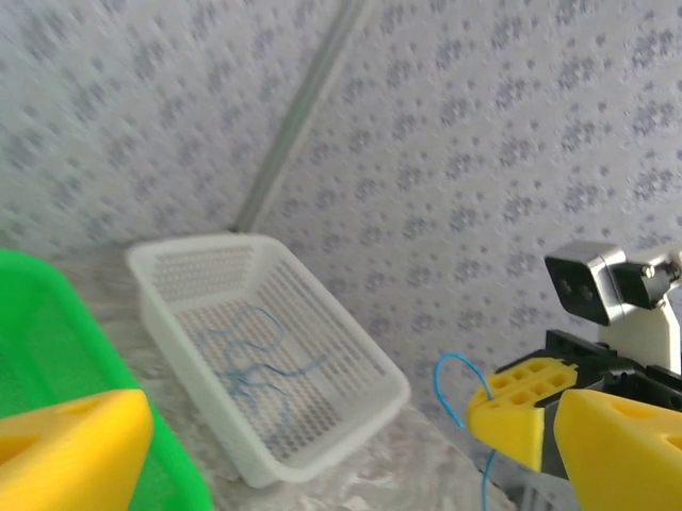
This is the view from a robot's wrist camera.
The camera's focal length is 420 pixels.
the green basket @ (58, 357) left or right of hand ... left
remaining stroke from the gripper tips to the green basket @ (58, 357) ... 26 cm
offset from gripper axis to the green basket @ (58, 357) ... left by 30 cm, down by 20 cm
